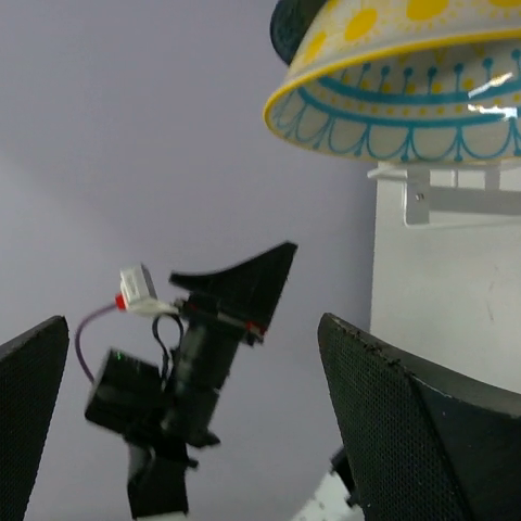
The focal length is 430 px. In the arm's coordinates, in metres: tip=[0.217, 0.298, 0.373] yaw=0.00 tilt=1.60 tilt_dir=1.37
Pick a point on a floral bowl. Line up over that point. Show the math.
Floral bowl: pixel (395, 80)
Spot straight below the gripper: right of the image
Gap right in the image ~ 0.065 m (measured in the arm's xy plane; from this camera angle, the point appears left of the landing spot)
Gap up in the image ~ 0.095 m
Image right, in the arm's axes = (cos(yaw), sin(yaw)) = (cos(0.00), sin(0.00)) = (1.000, 0.000)
Image up, in the arm's axes = (-sin(yaw), cos(yaw)) = (0.000, 1.000)
Move = gap right * image right + gap up * image up = 0.065 * (1.000, 0.000) + 0.095 * (0.000, 1.000) = (0.065, 0.095) m
Target = tip + move = (0.217, 0.298) + (0.065, 0.095) = (0.282, 0.393) m
Length of the move = sqrt(0.065**2 + 0.095**2) = 0.115 m
Already lined up (within 0.02 m)? 0.115 >= 0.02, so no
